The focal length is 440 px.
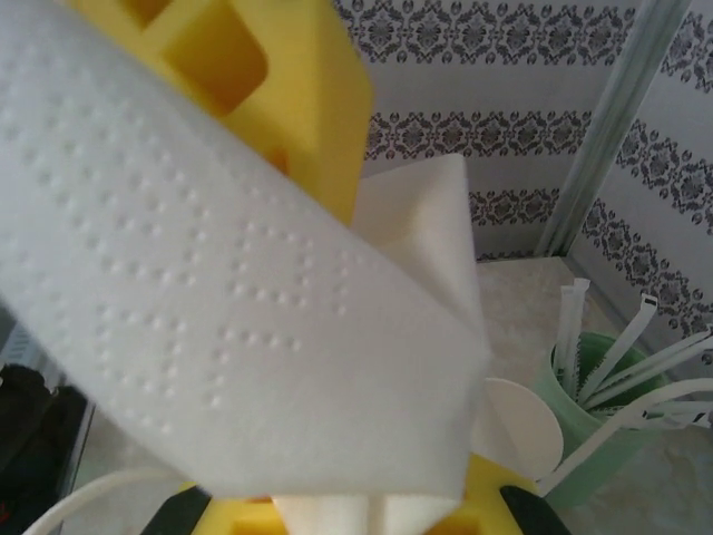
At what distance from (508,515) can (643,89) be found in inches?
28.59

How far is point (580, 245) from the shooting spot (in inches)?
29.95

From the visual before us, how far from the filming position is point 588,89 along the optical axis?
621 millimetres

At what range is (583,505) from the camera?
0.450 meters

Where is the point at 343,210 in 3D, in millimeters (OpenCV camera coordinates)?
(-2, -9, 66)

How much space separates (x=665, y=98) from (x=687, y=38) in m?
0.070

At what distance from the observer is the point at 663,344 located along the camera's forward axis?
24.09 inches

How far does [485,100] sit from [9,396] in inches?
24.63

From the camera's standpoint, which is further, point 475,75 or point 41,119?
point 475,75

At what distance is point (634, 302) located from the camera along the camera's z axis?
658mm

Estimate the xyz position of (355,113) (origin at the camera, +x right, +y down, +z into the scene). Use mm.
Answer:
(0, -24, 66)

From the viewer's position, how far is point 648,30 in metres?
0.565

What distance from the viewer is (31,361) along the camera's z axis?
0.537m

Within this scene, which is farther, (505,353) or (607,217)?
(607,217)

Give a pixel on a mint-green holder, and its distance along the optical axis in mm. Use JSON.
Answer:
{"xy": [574, 418], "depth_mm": 364}

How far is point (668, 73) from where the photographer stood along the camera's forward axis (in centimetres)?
56.9

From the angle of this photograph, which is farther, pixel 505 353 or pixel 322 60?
pixel 505 353

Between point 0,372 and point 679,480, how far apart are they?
67.1 cm
